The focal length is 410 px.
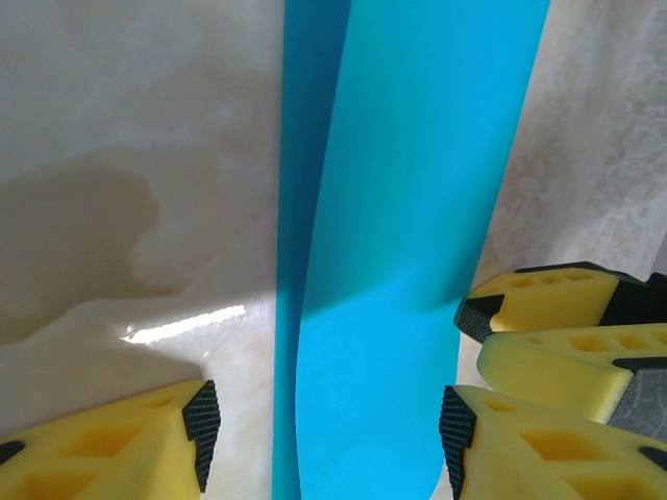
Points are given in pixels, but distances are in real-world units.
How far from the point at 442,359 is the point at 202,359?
0.373 feet

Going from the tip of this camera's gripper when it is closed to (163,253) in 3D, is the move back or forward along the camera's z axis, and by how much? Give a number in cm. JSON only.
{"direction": "back", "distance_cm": 1.7}

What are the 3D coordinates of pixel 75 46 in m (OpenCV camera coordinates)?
(-0.036, -0.030, 0.058)

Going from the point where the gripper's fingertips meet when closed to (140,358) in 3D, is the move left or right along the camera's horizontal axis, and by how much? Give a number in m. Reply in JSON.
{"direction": "left", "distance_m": 0.038}

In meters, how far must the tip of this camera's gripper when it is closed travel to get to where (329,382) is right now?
0.031

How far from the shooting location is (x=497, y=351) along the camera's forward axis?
131 millimetres

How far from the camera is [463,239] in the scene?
14.9 centimetres

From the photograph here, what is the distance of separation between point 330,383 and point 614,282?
12.3cm

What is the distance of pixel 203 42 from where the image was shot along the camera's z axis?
0.069m

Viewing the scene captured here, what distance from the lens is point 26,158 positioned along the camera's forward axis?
5.8 cm

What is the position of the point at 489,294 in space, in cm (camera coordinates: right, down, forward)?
(6.6, 1.7, 16.7)

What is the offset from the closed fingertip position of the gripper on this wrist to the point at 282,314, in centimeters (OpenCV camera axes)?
(-1.2, -1.9, 0.9)

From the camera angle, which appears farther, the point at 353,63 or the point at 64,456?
the point at 353,63

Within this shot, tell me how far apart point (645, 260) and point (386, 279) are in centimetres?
44.7

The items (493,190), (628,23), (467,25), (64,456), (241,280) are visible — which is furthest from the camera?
(628,23)

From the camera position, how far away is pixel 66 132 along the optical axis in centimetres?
6.0

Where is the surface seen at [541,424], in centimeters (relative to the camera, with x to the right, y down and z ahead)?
(3.8, 3.0, 7.1)

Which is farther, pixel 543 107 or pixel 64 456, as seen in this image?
pixel 543 107

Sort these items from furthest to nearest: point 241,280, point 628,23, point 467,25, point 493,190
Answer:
1. point 628,23
2. point 493,190
3. point 467,25
4. point 241,280

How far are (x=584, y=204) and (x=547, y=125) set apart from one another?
9.0 cm

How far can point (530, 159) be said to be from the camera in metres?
0.168

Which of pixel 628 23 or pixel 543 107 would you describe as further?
pixel 628 23

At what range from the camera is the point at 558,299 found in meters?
0.164

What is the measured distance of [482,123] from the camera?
0.434 ft

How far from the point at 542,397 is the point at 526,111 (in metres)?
0.101

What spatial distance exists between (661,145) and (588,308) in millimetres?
233

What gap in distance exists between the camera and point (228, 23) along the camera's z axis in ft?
0.232
